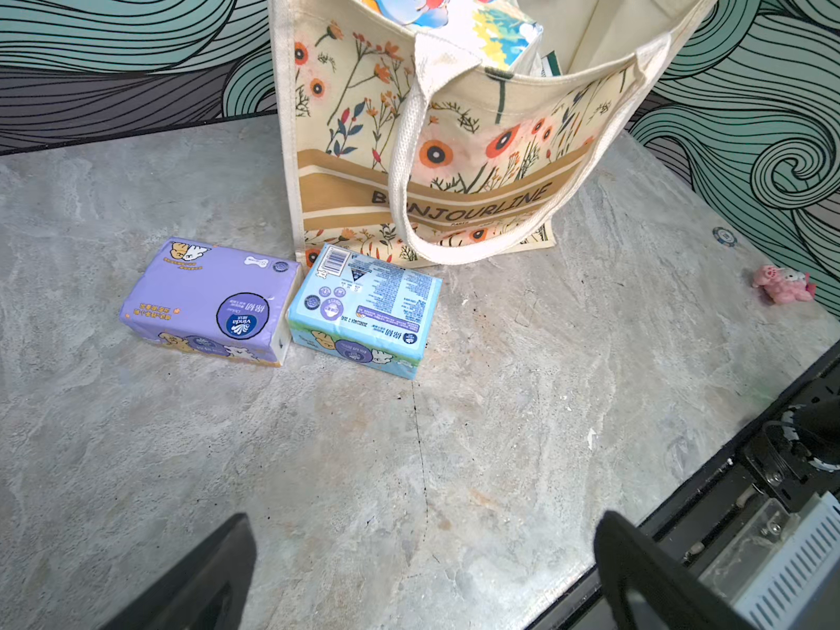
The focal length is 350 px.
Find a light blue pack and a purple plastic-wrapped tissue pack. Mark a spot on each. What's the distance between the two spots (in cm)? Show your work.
Light blue pack: at (363, 305), depth ≈ 35.6 cm
Purple plastic-wrapped tissue pack: at (209, 300), depth ≈ 33.6 cm
Difference in the image plane ≈ 14.3 cm
Depth difference = 35.6 - 33.6 = 2.0 cm
Total distance = √(difference in the image plane² + depth difference²) = √(14.3² + 2.0²) = 14.4 cm
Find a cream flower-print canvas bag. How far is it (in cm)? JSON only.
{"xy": [440, 151], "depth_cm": 29.0}
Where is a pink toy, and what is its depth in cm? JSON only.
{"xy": [786, 285], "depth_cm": 51.8}
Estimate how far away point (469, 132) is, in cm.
27.1
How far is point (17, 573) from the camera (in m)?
0.268
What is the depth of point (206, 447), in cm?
32.7
